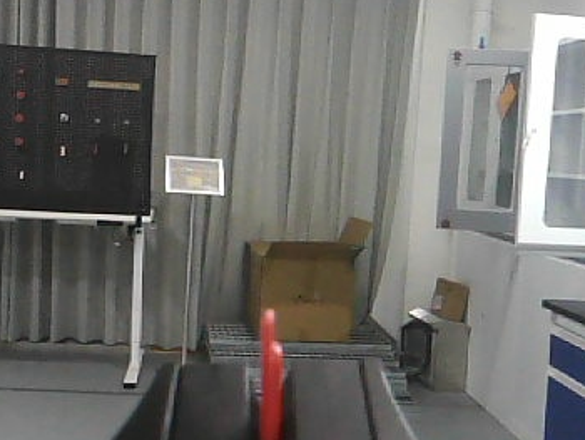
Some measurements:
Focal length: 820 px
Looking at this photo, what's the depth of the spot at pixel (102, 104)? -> Depth: 3.86 m.
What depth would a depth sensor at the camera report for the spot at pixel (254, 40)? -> Depth: 4.60 m.
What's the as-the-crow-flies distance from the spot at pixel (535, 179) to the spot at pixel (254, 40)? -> My estimate is 2.27 m.
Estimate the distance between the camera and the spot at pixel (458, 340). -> Somewhere near 4.28 m.
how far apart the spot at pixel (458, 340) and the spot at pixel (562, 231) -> Just about 1.57 m.
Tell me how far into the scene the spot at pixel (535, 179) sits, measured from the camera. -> Roughly 2.78 m from the viewpoint.
